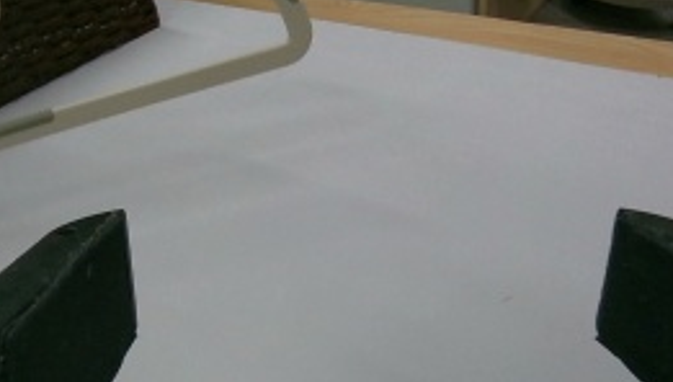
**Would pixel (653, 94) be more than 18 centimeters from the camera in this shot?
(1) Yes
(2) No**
1

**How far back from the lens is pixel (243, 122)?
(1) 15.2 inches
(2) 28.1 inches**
1

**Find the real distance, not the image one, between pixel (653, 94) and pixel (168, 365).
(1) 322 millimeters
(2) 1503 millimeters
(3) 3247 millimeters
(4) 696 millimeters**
1

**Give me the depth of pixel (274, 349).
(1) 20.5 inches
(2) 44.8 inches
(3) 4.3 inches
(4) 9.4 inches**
4

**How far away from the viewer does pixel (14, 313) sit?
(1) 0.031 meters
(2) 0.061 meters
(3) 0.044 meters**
2

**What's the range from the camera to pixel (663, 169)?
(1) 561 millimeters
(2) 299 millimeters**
2

